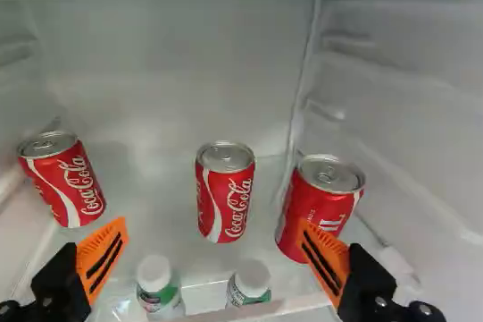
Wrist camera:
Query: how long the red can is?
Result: 116mm
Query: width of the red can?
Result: 55mm
